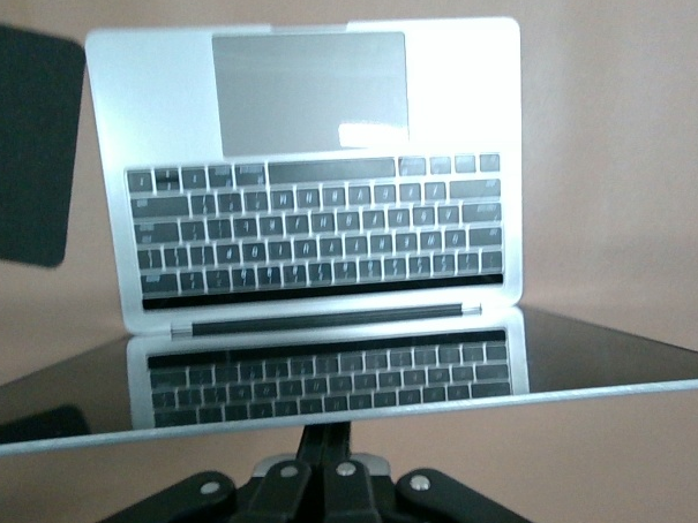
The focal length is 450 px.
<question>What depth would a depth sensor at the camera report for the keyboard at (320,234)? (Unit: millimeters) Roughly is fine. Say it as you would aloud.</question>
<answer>three hundred thirty millimetres</answer>
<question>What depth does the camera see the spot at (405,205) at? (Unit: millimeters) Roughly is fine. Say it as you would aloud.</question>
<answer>three hundred thirty-one millimetres</answer>
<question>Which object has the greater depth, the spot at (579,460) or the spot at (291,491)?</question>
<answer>the spot at (579,460)</answer>
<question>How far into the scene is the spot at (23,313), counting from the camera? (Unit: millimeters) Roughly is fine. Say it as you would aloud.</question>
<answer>three hundred thirty-one millimetres</answer>
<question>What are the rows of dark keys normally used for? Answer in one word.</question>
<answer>Typing</answer>
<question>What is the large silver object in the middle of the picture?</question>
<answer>It is an open laptop.</answer>
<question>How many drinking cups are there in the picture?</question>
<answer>There are no drinking cups in the picture.</answer>
